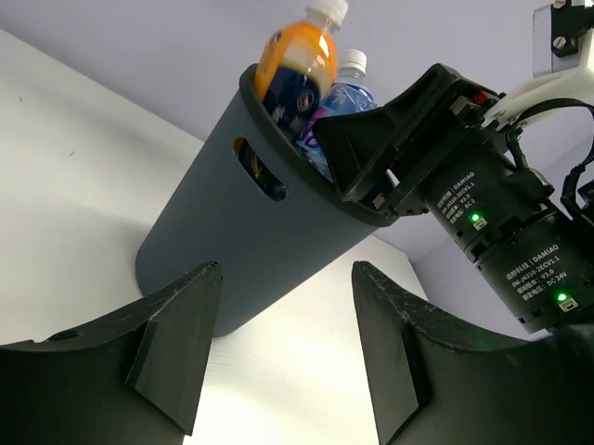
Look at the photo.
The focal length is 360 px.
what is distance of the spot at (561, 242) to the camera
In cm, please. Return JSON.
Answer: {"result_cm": 18.2}
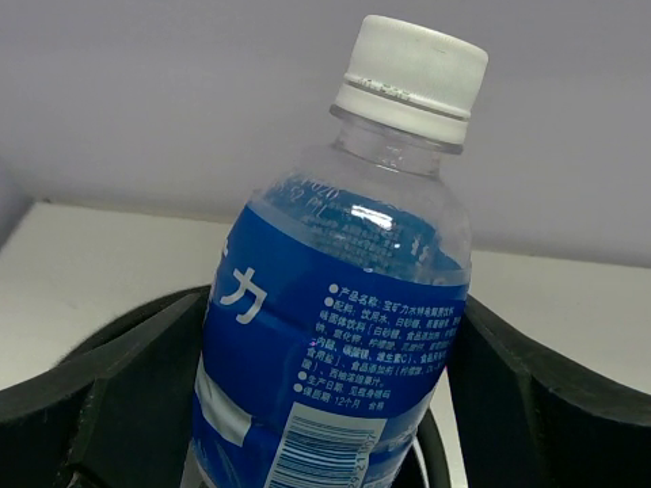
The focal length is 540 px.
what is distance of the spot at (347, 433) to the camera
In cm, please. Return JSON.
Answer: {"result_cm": 11.4}
